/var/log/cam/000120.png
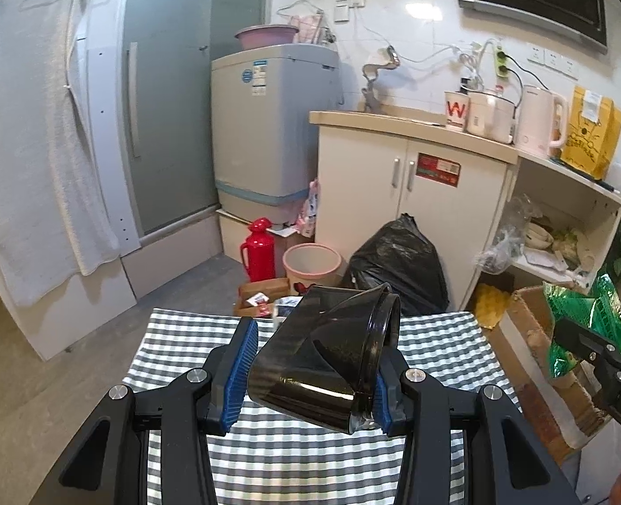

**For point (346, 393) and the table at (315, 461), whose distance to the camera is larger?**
table at (315, 461)

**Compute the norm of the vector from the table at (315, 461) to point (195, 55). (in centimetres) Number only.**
147.2

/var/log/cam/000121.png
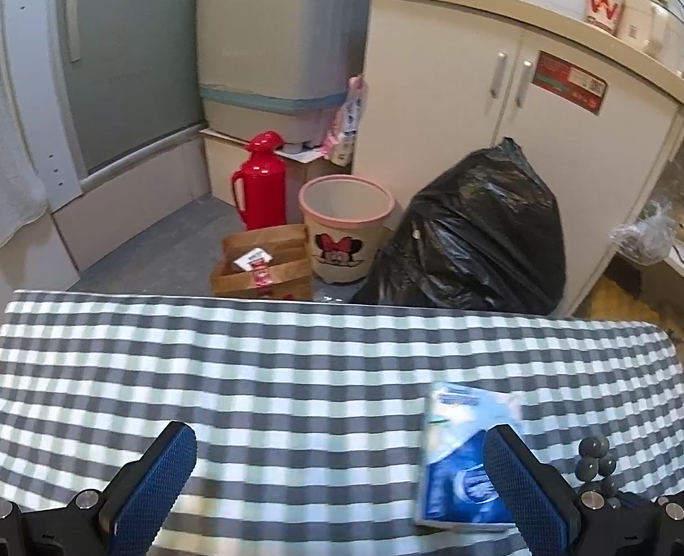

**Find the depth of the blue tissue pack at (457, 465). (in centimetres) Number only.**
13.4

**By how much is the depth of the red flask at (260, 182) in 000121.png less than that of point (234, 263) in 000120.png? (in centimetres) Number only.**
63.4

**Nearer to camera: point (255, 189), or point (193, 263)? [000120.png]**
point (255, 189)

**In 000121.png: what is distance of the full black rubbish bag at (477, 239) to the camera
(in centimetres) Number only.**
65.6

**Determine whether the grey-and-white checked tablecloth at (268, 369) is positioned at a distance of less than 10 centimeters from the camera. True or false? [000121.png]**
False.

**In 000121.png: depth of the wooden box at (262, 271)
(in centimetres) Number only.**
63.2

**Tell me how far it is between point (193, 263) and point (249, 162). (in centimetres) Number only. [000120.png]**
65.8

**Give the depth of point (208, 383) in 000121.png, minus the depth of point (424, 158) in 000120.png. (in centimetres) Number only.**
-61.5

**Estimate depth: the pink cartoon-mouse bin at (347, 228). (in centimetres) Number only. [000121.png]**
80.8

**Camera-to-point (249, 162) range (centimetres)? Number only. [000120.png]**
110.3

